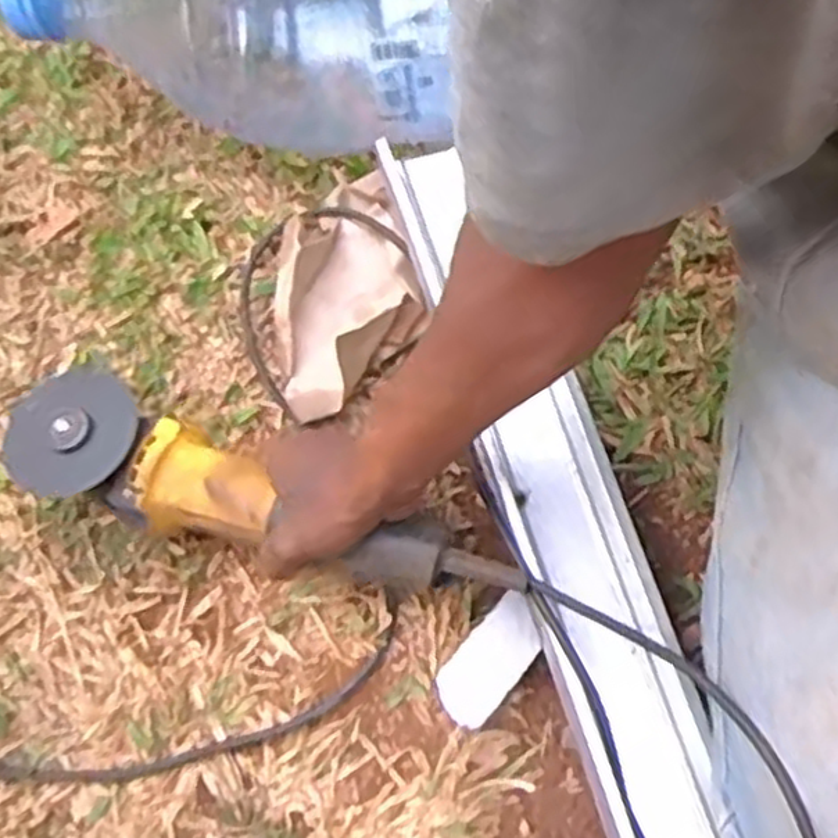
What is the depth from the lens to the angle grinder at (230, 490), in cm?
58.5
